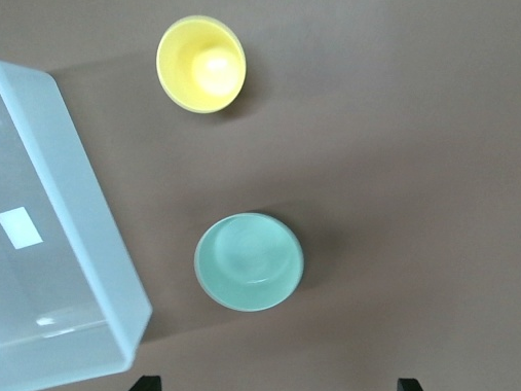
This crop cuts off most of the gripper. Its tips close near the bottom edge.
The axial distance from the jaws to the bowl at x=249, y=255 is 33 centimeters.
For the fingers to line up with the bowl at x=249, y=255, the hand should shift 6 centimeters to the left.
